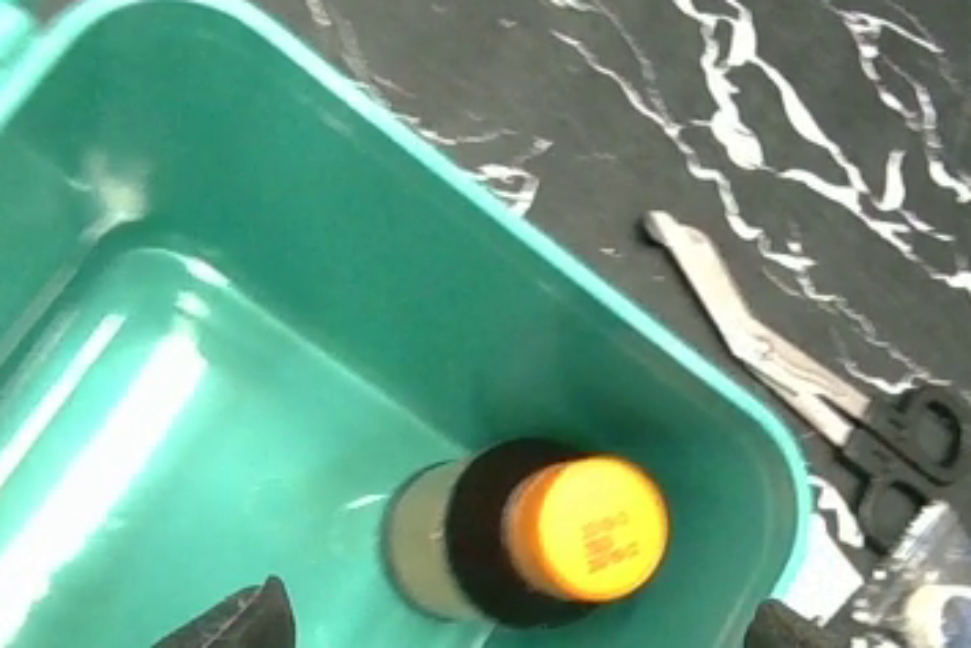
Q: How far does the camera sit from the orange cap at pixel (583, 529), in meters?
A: 0.21 meters
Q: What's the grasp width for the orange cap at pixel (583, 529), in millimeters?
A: 33 millimeters
